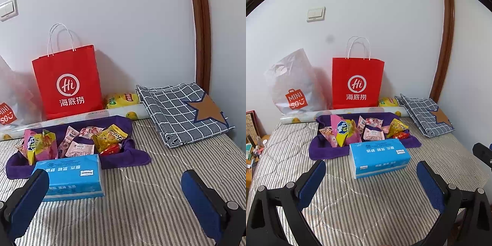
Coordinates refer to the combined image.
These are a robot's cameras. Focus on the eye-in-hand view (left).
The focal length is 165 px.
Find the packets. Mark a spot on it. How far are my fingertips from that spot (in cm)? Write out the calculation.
Where the fingertips would meet: at (116, 169), depth ≈ 12.9 cm
Packets: at (110, 138), depth ≈ 41.3 cm
Ahead = object depth - fingertip depth = 41.3 - 12.9 = 28.4 cm
Right of the fingertips ≈ -1.3 cm
Down from the fingertips ≈ -0.2 cm
Distance = √(ahead² + right² + down²) = √(28.4² + (-1.3)² + (-0.2)²) = 28.4 cm
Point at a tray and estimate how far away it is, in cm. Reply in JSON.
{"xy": [22, 170], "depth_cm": 36.8}
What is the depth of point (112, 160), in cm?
38.3
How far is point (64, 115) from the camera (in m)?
0.608
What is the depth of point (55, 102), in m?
0.581
